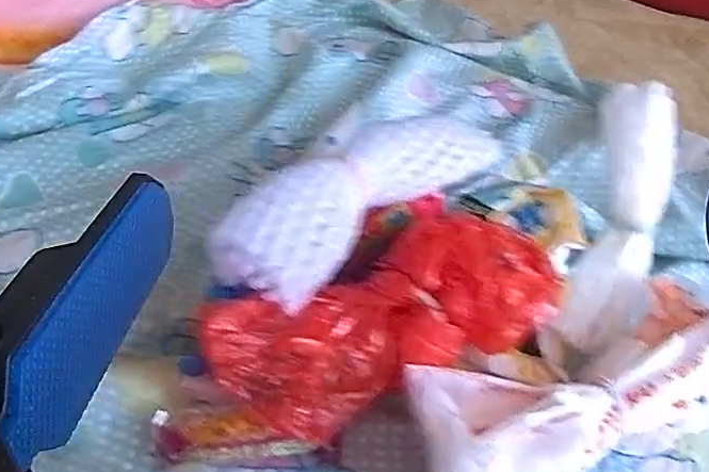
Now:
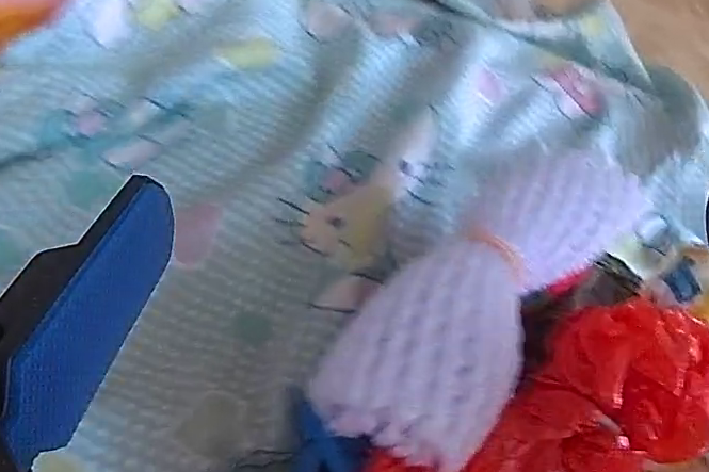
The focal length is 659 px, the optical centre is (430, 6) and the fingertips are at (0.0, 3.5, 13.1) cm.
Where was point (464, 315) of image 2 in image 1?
[322, 209]
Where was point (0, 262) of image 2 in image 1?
[24, 197]
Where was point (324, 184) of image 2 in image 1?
[272, 156]
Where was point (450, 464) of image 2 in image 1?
[292, 303]
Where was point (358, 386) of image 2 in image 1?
[230, 238]
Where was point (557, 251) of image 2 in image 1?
[403, 177]
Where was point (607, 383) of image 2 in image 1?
[426, 267]
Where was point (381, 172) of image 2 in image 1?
[314, 145]
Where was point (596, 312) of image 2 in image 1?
[425, 218]
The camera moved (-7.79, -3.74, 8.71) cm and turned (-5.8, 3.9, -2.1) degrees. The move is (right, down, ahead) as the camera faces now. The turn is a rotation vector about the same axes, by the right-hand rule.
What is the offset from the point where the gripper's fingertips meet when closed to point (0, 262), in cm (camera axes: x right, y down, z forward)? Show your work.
Match in image 1: (24, 197)
Lens distortion: too large to triangulate
Depth by eye: about 21.3 cm
Right of the camera: about -17.7 cm
Down from the camera: about 10.6 cm
From the fingertips = (right, down, depth) - fingertips = (-17.7, 10.6, 21.3) - (0.0, 3.5, 13.1) = (-17.7, 7.1, 8.2) cm
Between the fingers? no
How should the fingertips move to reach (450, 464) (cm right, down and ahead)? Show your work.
Match in image 1: (292, 303)
Lens distortion: too large to triangulate
Depth by eye: about 14.3 cm
Right of the camera: about 0.5 cm
Down from the camera: about 12.1 cm
From the fingertips = (right, down, depth) - fingertips = (0.5, 12.1, 14.3) - (0.0, 3.5, 13.1) = (0.5, 8.6, 1.2) cm
Between the fingers? no
